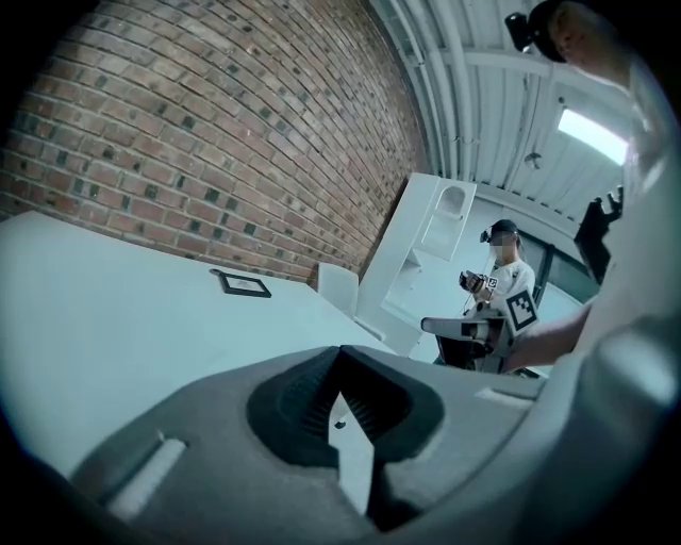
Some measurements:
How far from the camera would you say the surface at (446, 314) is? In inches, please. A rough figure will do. 70 in
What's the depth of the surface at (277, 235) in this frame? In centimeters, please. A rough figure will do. 68 cm
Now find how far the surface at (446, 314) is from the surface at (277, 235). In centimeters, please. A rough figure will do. 210 cm
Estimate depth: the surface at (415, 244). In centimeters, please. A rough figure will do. 113 cm
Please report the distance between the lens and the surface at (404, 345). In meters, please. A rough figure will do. 1.03 m
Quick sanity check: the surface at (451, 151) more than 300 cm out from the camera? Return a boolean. False
